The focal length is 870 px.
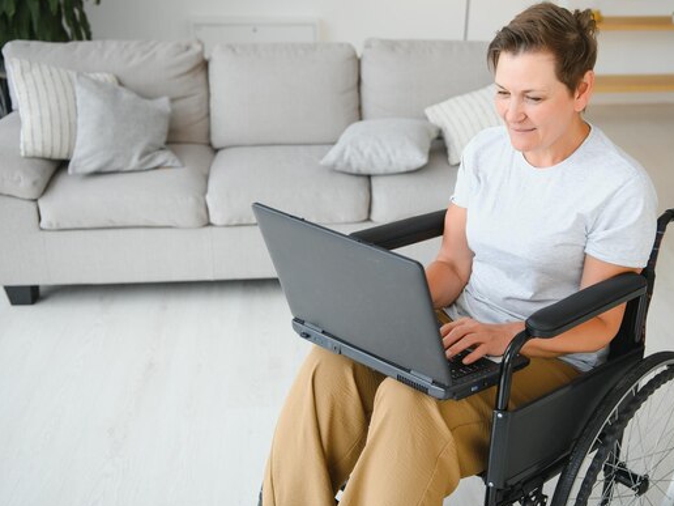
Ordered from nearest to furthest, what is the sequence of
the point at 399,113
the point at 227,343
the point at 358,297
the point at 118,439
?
the point at 358,297 → the point at 118,439 → the point at 227,343 → the point at 399,113

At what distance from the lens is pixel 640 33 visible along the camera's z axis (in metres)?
4.83

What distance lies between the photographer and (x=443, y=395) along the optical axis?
4.37 ft

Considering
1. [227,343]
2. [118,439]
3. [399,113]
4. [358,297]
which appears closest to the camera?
[358,297]

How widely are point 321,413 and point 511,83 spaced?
638 mm

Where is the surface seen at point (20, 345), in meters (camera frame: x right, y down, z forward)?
(-0.91, 0.27, 2.55)

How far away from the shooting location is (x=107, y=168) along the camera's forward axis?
2727mm

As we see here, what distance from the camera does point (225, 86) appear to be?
303 cm

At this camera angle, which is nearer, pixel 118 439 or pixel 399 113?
pixel 118 439

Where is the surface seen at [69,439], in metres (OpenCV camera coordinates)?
(-0.65, 0.45, 2.14)

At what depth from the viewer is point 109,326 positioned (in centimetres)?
265

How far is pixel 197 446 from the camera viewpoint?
211 centimetres

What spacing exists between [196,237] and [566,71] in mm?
1552

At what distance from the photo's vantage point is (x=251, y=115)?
3026 mm

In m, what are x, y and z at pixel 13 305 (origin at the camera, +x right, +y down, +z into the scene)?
(-1.01, 0.16, 2.78)

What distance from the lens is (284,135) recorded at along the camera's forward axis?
3.04 meters

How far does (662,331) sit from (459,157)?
81cm

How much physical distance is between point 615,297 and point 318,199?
141 cm

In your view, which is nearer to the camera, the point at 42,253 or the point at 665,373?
the point at 665,373

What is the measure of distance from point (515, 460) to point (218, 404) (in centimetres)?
106

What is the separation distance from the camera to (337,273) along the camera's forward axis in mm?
1353

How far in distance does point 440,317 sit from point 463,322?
18cm

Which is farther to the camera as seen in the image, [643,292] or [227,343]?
[227,343]
